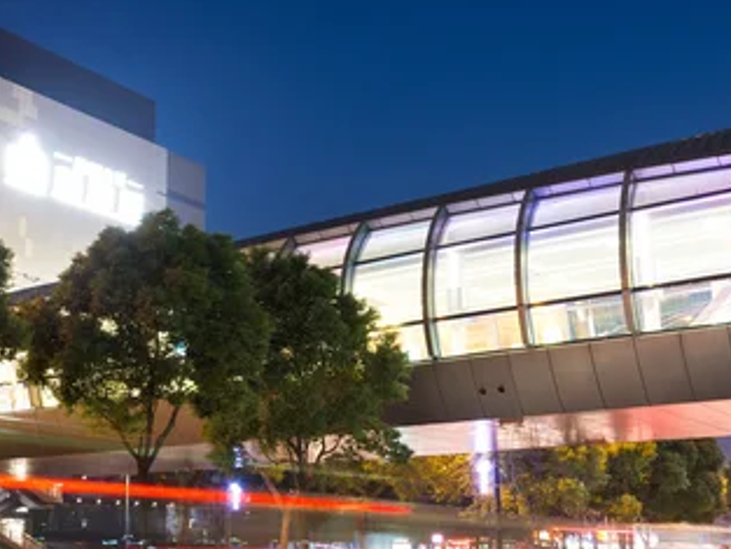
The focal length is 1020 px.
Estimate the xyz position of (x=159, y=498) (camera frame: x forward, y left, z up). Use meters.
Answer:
(77.00, 15.88, -17.36)

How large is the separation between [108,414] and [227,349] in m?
3.87

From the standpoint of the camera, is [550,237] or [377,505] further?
[377,505]

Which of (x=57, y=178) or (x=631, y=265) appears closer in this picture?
(x=631, y=265)

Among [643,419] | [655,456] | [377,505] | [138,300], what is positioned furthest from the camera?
[655,456]

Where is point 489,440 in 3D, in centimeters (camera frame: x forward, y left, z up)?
(3620, -433, -586)

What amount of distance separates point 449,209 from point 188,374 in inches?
411

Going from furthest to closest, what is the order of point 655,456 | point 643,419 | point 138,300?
point 655,456 > point 643,419 > point 138,300

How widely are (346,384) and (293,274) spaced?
3.45 metres

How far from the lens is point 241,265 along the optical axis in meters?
26.4

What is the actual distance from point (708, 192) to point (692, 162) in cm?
126

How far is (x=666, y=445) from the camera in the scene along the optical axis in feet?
233

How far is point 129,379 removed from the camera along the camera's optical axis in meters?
25.4

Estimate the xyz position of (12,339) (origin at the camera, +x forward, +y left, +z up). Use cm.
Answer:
(2307, 821, -151)

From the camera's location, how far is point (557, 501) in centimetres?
5506

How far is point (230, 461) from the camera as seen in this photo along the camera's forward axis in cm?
3003

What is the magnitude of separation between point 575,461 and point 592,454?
3.52 feet

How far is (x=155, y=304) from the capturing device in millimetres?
24545

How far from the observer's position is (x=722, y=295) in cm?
2590

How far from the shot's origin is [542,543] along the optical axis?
61.2m

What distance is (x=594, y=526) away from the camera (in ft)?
203

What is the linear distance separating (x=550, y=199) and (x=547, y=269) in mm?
2433

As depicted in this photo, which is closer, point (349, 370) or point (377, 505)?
point (349, 370)
